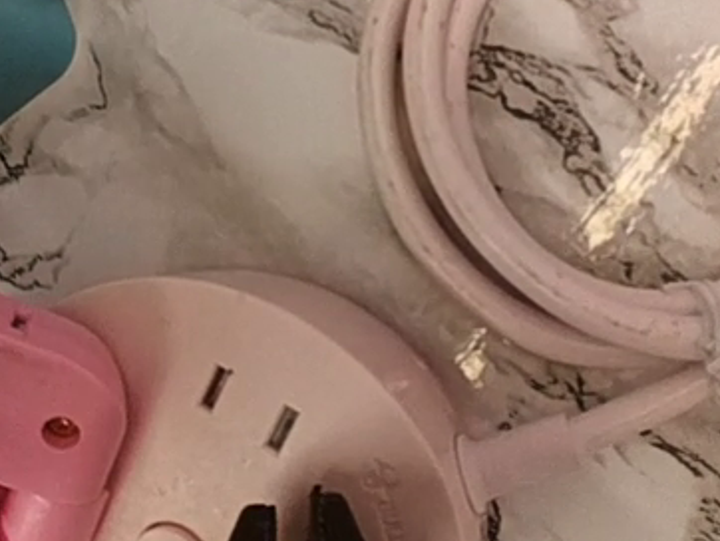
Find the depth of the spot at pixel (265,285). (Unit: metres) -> About 0.115 metres.
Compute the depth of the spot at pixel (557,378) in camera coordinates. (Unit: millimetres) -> About 121 millimetres.
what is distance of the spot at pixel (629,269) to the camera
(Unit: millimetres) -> About 118 millimetres.
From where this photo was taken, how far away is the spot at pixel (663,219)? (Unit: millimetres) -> About 116 millimetres.
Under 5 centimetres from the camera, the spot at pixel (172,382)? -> No.
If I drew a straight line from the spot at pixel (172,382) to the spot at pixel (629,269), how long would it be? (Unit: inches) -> About 3.2 inches.
